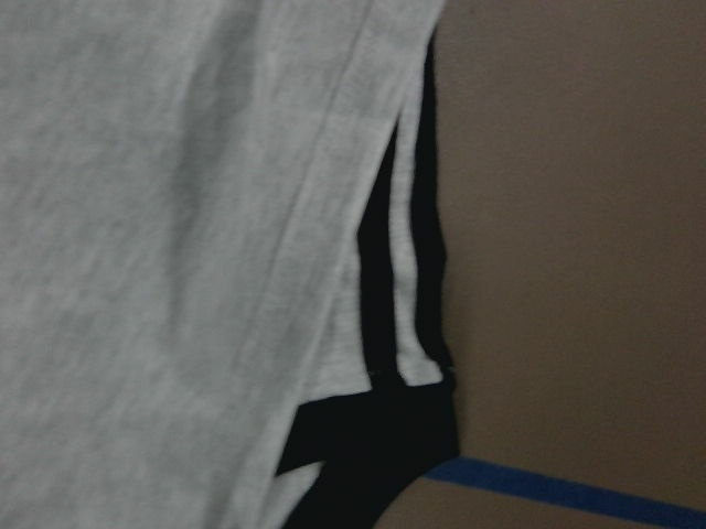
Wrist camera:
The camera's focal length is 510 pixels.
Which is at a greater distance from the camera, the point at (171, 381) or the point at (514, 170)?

The point at (514, 170)

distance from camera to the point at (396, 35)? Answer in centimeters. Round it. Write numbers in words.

Seventeen centimetres

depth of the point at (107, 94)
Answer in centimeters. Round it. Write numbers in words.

Fourteen centimetres

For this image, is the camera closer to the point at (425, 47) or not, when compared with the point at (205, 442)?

No

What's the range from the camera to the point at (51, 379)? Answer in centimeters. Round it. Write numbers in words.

Fourteen centimetres

